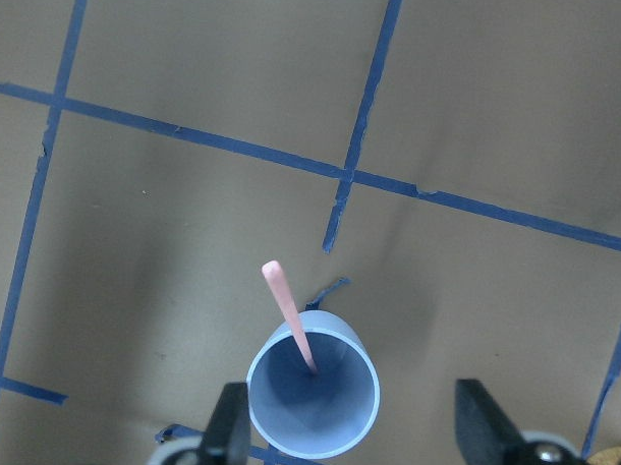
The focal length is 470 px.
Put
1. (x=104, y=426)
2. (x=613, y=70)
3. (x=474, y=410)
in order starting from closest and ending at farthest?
(x=474, y=410)
(x=613, y=70)
(x=104, y=426)

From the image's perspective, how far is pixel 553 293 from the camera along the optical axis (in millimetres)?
368

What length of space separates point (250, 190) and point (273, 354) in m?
0.128

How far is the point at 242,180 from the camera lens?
0.376 metres

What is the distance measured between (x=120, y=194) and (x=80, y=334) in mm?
120

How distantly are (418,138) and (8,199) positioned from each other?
334mm

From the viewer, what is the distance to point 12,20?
1.243 ft

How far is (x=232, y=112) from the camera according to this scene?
373mm

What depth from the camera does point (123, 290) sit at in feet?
1.270

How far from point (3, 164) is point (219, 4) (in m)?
0.217

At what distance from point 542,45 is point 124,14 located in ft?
1.064

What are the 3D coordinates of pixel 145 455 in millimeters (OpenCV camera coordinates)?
(-137, 185, 395)

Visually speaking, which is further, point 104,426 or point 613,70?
point 104,426

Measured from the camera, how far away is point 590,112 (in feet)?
1.174

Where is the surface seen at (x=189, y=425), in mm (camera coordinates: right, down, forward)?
(-99, 159, 391)

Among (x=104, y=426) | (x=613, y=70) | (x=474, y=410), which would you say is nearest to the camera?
(x=474, y=410)

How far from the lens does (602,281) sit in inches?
14.38

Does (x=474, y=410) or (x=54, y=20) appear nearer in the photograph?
(x=474, y=410)

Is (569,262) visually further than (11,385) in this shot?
No

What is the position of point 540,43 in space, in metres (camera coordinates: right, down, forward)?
(0.175, -0.144, 0.357)

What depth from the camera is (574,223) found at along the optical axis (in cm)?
36.4

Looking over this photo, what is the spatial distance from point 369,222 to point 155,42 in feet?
0.722

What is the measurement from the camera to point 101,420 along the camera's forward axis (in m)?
0.395
